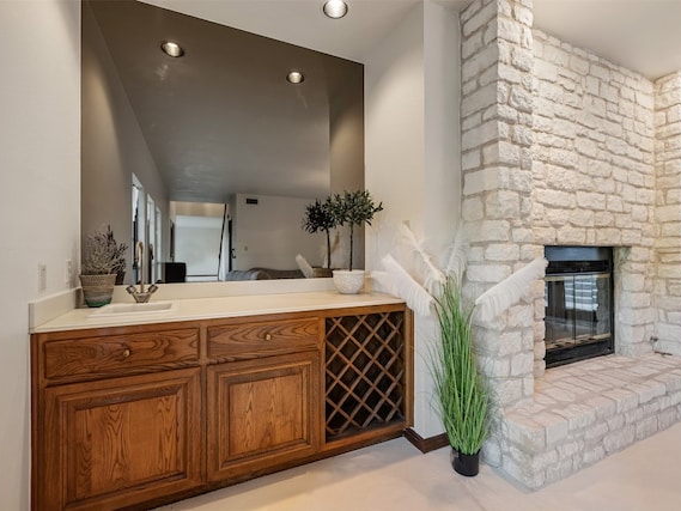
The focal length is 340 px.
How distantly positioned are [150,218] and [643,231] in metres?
4.04

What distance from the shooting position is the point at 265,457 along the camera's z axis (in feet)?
5.76

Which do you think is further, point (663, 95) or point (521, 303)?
point (663, 95)

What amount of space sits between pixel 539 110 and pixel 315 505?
2893 mm

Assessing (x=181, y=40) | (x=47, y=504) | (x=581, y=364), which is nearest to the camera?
(x=47, y=504)

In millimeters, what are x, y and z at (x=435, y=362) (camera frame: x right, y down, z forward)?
(595, 671, 2141)

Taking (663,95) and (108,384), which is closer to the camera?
(108,384)

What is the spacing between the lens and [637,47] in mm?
2705

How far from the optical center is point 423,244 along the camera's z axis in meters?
2.09

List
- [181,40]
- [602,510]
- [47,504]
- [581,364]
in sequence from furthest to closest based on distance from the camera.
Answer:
[581,364] > [181,40] > [602,510] > [47,504]

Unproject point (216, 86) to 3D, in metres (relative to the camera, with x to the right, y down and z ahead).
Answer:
(-0.83, -1.13, 2.25)

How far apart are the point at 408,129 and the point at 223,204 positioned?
4.43 feet

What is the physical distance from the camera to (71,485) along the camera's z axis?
1379mm

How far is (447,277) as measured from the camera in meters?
1.92

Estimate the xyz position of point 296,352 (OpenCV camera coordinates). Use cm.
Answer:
(-24, 53, 184)

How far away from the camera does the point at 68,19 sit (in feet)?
5.56

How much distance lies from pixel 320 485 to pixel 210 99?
241cm

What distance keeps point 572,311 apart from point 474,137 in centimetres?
185

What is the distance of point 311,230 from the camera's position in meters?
2.56

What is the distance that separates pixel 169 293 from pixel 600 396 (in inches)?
110

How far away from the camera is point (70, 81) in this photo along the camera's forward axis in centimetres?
170

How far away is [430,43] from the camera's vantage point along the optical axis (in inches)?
83.7
